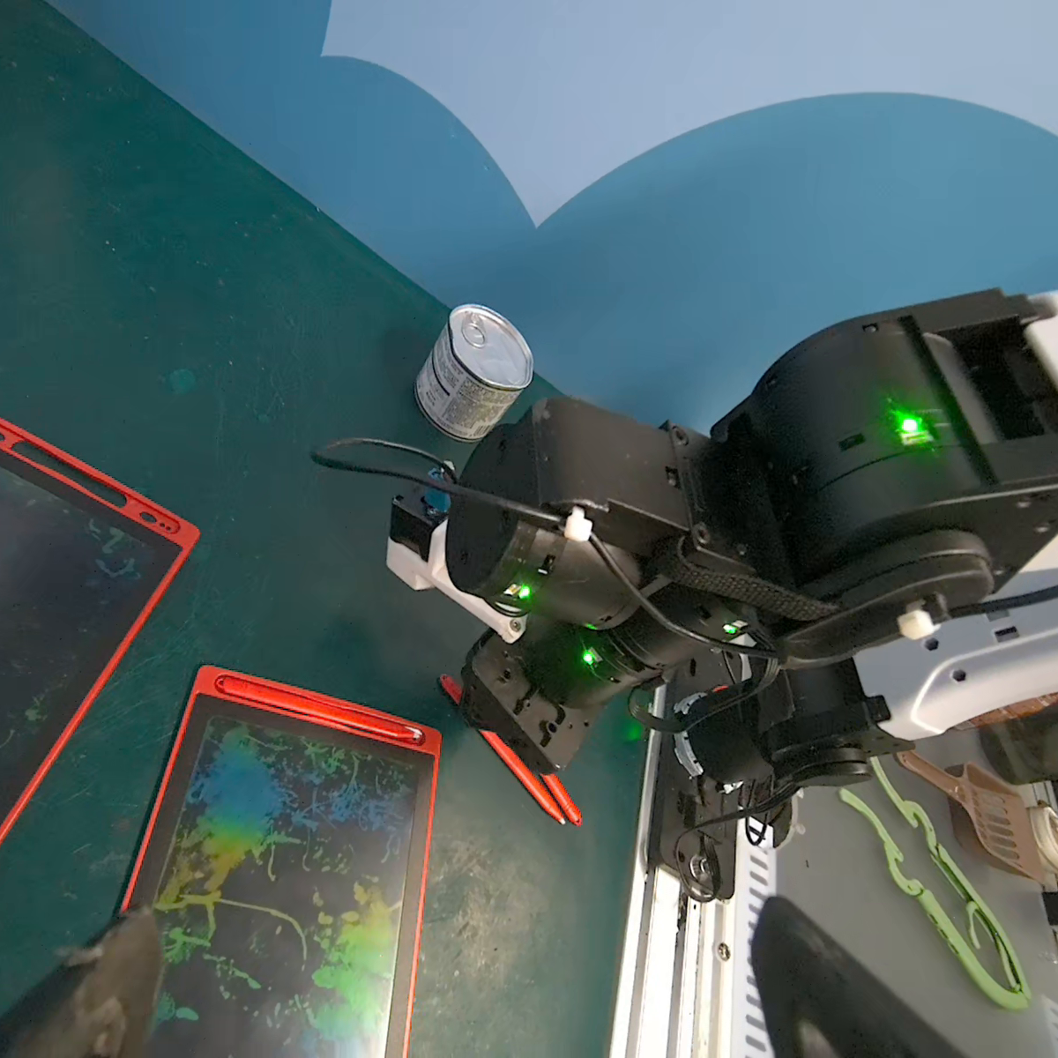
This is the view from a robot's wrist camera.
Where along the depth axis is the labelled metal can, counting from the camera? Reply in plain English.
Seen from the camera, the labelled metal can lies at a depth of 42 cm.
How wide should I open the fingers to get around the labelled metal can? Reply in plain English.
The breadth of the labelled metal can is about 7 cm.
